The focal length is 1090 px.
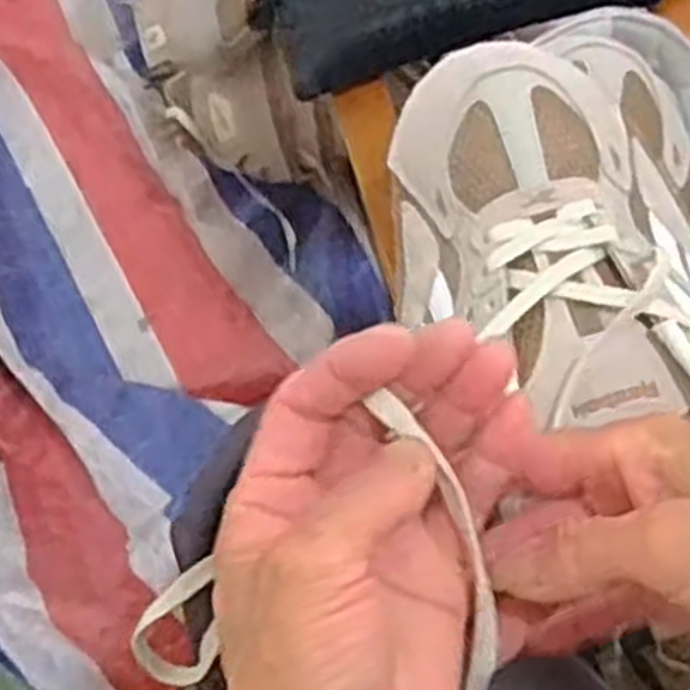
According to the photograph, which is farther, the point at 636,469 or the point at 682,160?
the point at 682,160

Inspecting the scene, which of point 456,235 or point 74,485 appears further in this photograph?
point 74,485

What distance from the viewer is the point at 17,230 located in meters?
0.991

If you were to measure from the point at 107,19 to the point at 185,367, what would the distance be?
377 mm

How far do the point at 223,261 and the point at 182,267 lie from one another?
0.040 m

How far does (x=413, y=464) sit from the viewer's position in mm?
301

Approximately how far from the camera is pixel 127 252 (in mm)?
988

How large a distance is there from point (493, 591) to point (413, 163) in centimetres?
22.1

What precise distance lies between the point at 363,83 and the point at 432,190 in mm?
162

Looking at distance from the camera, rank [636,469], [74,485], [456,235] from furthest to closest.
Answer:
1. [74,485]
2. [456,235]
3. [636,469]

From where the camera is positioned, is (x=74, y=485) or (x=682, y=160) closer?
(x=682, y=160)

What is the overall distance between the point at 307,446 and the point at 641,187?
229 mm

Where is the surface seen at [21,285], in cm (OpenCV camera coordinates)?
(-26.7, -5.1, 96.3)

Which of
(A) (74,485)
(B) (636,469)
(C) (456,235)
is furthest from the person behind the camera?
(A) (74,485)

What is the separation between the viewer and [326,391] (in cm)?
31.5

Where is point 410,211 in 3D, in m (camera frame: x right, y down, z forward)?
(0.030, -0.059, 0.481)

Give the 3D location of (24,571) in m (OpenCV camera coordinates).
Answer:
(-0.219, 0.157, 0.799)

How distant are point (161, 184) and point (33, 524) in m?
0.321

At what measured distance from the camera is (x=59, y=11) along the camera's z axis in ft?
3.555

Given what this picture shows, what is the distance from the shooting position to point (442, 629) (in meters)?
0.311

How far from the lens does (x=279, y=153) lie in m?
0.863

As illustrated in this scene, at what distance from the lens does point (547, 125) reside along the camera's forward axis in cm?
45.5

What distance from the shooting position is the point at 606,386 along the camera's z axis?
0.413 meters
